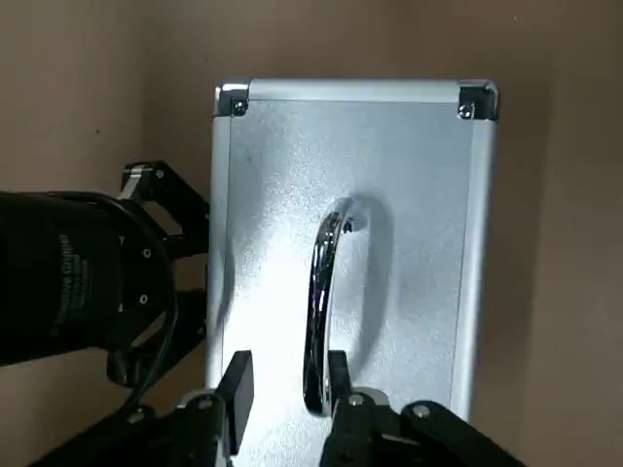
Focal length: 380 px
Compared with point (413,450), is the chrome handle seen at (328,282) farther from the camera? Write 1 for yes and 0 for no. 1
